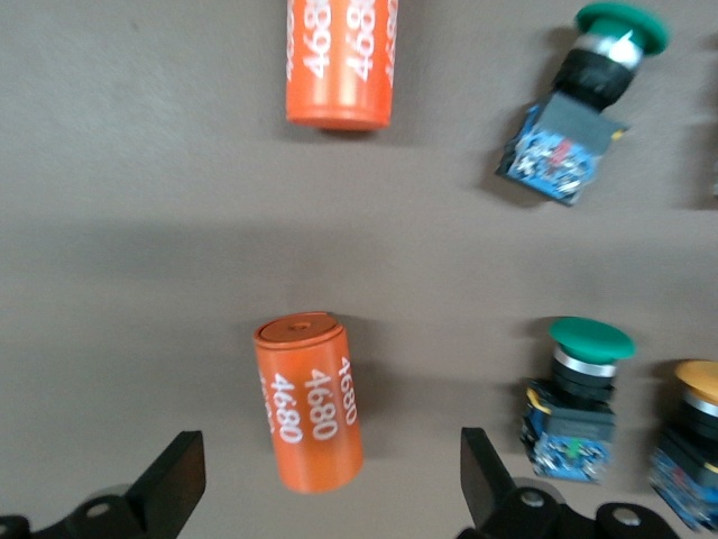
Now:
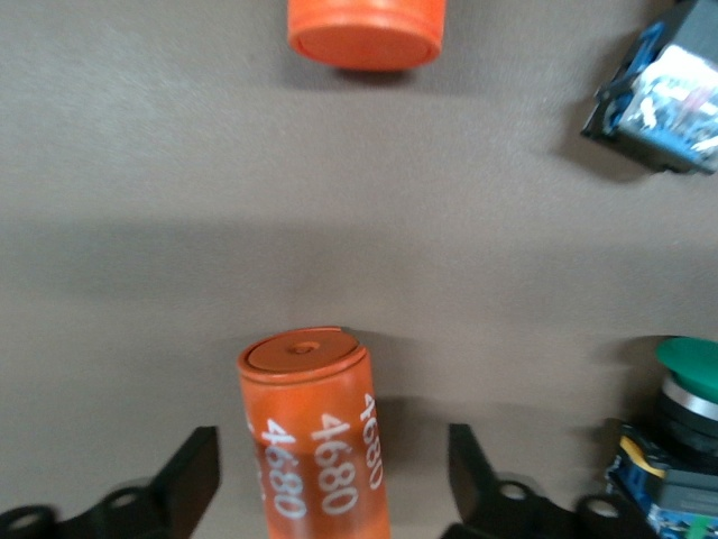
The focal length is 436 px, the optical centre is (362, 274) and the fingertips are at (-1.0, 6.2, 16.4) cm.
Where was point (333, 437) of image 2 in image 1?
[320, 385]
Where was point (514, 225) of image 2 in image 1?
[449, 237]
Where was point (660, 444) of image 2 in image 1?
[551, 392]
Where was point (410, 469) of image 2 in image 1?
[379, 416]
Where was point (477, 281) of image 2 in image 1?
[424, 277]
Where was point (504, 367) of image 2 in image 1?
[445, 341]
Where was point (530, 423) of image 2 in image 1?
[465, 382]
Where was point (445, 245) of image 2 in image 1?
[401, 252]
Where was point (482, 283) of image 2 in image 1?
[428, 279]
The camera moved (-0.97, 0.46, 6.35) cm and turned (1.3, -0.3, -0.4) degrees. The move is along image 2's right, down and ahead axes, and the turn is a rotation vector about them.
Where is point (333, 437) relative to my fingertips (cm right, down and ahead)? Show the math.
Same point in image 1: (320, 385)
Lens distortion: small
Without the rotation = (320, 385) rotated by (-1.3, 0.3, 0.4) degrees = (321, 395)
Parallax in y = 395 - 437 = -42 px
Pixels from centre = 395 - 274 = 121 px
Depth = (focal length · move down - pixels from centre · move ahead) / parallax = (436 · 0.46 - 121 · 6.35) / (-42) = (200.56 - 768.35) / (-42) = -567.79 / (-42) = 13.5 cm
Right of the camera = (x - centre x) · depth / focal length = (333 - 362) · 13.5 / 436 = -0.9 cm
Down from the camera = (y - centre y) · depth / focal length = (437 - 274) · 13.5 / 436 = 5.0 cm
From the fingertips = (right, down, depth) - fingertips = (-0.9, 5.0, 13.5) - (-1.0, 6.2, 16.4) = (0.1, -1.2, -2.9) cm
Between the fingers? maybe
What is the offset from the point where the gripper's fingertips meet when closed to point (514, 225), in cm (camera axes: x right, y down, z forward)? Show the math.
Same point in image 1: (449, 237)
Lens distortion: small
Without the rotation = (449, 237) rotated by (-1.3, 0.3, 0.4) degrees = (451, 248)
Parallax in x = 451 - 514 = -63 px
Pixels from centre = 451 - 362 = 89 px
Depth = (focal length · move right - pixels from centre · move ahead) / parallax = (436 · (-0.97) - 89 · 6.35) / (-63) = (-422.92 - 565.15) / (-63) = -988.07 / (-63) = 15.7 cm
Right of the camera = (x - centre x) · depth / focal length = (514 - 362) · 15.7 / 436 = 5.5 cm
Down from the camera = (y - centre y) · depth / focal length = (225 - 274) · 15.7 / 436 = -1.8 cm
From the fingertips = (right, down, depth) - fingertips = (5.5, -1.8, 15.7) - (-1.0, 6.2, 16.4) = (6.5, -8.0, -0.7) cm
Between the fingers? no
